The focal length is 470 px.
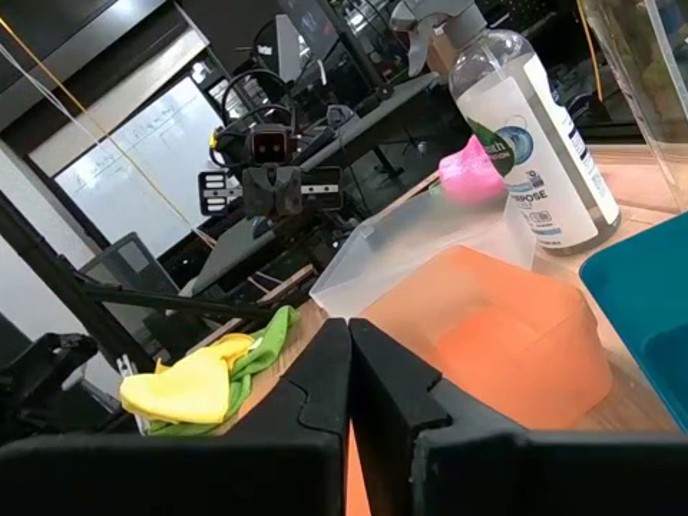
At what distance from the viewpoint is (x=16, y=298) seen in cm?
263.1

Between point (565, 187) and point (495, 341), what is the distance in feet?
0.49

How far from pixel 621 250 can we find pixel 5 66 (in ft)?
14.09

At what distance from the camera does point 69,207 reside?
3.41 meters

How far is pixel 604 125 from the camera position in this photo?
646mm

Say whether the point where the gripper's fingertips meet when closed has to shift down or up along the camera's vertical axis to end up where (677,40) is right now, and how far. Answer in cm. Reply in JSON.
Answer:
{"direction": "up", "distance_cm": 15.6}

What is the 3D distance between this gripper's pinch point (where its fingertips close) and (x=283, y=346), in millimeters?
591

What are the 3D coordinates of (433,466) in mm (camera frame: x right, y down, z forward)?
(10, 24, 55)

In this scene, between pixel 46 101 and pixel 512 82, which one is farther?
pixel 46 101

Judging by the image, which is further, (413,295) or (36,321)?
(36,321)

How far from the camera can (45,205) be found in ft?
10.85

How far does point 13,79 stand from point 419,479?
4337 mm

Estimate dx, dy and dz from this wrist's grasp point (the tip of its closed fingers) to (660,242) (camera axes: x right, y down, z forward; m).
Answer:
(0.192, -0.029, 0.191)

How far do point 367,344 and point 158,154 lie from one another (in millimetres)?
3841

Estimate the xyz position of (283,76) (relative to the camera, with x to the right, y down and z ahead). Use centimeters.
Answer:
(-46.8, -137.9, 352.8)

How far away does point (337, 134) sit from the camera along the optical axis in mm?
1231

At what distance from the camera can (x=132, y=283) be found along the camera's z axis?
2190 millimetres

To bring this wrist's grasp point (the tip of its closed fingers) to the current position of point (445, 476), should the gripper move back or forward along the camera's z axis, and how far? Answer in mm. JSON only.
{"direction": "back", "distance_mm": 58}

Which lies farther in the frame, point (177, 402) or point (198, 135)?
point (198, 135)

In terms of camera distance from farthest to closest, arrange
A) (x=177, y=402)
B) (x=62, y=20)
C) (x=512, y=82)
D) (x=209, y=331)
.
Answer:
(x=62, y=20), (x=209, y=331), (x=177, y=402), (x=512, y=82)

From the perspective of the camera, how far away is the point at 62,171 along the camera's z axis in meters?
3.38

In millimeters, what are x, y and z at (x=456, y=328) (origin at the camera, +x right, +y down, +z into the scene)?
(106, 68, 453)

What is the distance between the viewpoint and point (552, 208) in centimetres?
43.6

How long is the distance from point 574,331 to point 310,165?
0.92 m

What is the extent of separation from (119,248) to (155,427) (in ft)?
5.82

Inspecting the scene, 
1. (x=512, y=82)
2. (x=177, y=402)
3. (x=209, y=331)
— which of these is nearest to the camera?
(x=512, y=82)

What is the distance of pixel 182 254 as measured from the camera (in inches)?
141.02
